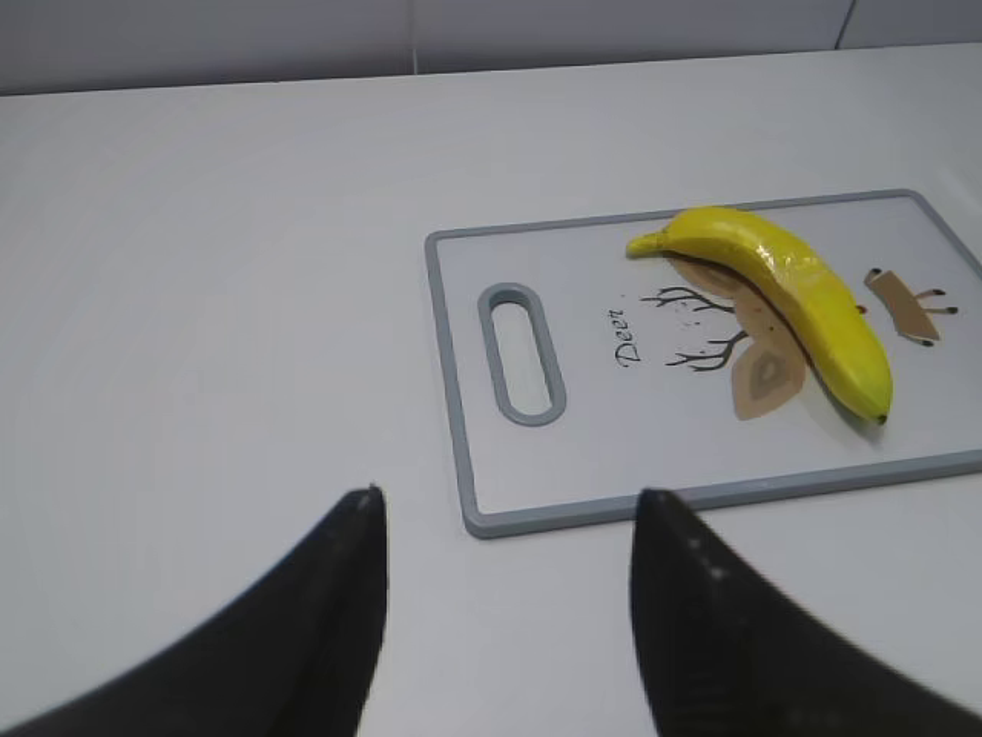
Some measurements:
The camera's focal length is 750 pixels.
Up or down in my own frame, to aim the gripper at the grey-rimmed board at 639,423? Shift down.
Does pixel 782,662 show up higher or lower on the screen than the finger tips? In the picture, pixel 782,662 appears lower than the finger tips.
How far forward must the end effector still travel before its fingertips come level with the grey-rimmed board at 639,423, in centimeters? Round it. Something like 28 centimeters.
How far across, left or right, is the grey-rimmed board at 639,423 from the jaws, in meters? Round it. Something like 0.08 meters right.
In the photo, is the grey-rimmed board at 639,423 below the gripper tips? No.
